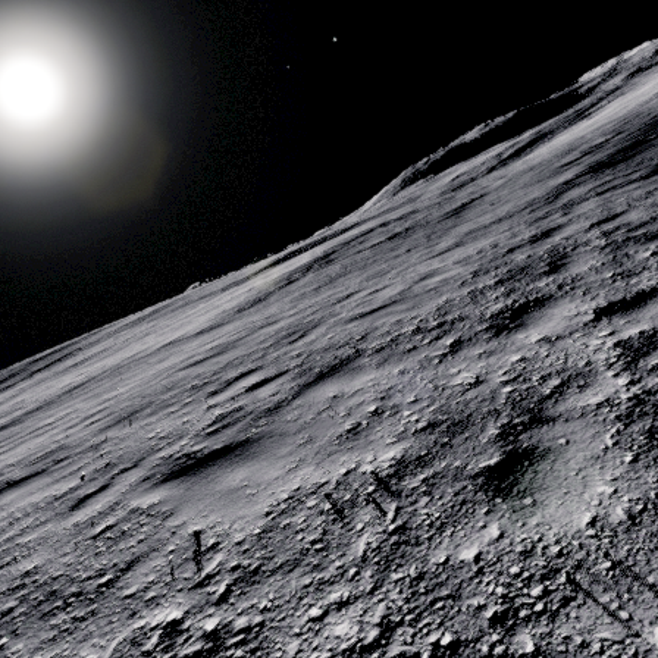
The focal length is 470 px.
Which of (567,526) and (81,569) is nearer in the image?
(567,526)

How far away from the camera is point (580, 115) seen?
34143 mm

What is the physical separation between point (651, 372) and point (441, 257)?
25.5 ft

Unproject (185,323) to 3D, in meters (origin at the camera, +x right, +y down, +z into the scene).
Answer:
(-6.84, -0.26, 22.41)

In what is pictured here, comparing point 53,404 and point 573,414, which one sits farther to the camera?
point 53,404

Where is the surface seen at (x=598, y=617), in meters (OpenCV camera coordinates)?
(0.90, 0.96, 1.58)

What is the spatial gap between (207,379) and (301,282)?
957 cm

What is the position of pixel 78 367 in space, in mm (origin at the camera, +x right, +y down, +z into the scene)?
(-16367, 2527, 30683)

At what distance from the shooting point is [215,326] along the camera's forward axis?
15.7m

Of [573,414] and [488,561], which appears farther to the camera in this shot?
[573,414]

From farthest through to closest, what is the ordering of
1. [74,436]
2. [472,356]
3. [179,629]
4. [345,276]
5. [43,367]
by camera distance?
[43,367]
[345,276]
[74,436]
[472,356]
[179,629]

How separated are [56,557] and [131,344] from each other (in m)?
26.2

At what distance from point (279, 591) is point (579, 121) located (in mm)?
38020

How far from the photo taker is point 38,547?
158 inches

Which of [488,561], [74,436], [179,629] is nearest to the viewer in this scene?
[488,561]

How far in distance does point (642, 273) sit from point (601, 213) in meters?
4.03

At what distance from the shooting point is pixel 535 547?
6.41ft

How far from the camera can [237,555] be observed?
2728mm

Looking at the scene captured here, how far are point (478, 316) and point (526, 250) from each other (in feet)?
9.65

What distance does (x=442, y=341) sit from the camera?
490cm

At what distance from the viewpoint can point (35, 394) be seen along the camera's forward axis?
24854 millimetres

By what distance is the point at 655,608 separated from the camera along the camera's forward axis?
1.54 meters

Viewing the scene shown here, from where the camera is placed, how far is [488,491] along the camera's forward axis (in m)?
2.39
